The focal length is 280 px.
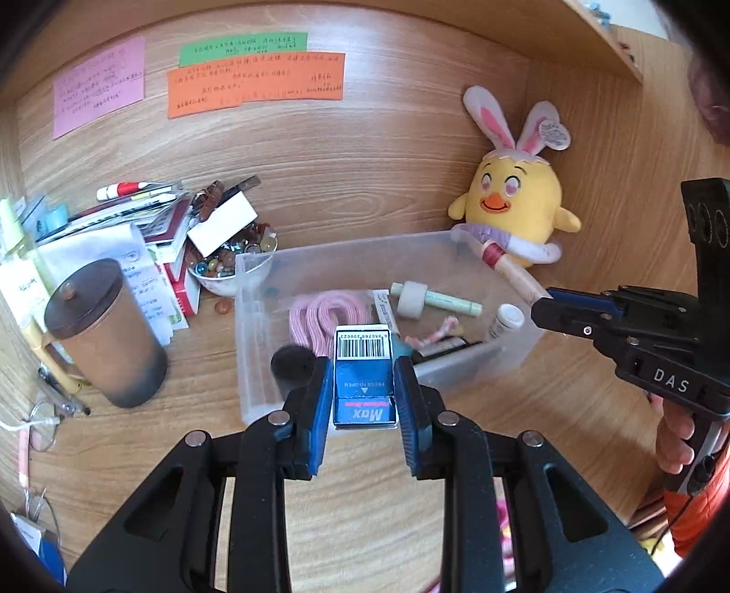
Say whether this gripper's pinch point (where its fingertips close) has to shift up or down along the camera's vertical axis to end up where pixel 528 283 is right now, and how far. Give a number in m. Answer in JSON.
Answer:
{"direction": "up", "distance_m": 0.043}

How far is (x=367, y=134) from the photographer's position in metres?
0.322

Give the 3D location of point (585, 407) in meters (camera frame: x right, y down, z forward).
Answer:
(0.234, 0.119, 0.213)

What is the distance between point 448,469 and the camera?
0.062m

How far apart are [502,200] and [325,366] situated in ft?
1.091

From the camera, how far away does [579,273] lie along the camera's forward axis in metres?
0.345

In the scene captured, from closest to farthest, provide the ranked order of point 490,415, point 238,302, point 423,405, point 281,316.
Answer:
point 423,405, point 238,302, point 490,415, point 281,316

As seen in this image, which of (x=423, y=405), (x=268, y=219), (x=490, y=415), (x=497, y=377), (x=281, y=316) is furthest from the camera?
(x=268, y=219)

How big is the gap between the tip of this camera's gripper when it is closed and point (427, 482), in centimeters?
12.1

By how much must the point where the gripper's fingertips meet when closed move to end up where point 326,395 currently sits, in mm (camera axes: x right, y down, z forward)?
(-14, 1, -34)

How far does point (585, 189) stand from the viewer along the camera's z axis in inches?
11.74

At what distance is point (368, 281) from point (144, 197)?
25.8 centimetres

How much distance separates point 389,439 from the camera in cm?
20.0

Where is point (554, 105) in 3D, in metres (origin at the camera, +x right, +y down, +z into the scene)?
(0.298, -0.299, 0.289)

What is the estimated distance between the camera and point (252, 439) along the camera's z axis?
67mm

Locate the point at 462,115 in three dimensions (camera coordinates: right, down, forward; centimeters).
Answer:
(14.6, -27.0, 34.0)

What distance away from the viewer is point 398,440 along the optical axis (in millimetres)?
199

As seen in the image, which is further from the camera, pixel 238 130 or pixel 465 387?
pixel 238 130

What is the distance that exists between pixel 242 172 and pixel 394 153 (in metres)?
0.202

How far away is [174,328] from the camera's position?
26.0 cm

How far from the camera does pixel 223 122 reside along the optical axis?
245 mm

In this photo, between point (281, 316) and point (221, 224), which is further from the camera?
point (281, 316)

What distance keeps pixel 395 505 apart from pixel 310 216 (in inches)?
13.52

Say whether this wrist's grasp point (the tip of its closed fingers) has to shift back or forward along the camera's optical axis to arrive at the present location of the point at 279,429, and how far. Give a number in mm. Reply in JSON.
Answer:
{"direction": "back", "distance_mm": 57}

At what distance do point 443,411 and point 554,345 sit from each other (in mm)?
283

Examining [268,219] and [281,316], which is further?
[268,219]

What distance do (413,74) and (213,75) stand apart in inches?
9.75
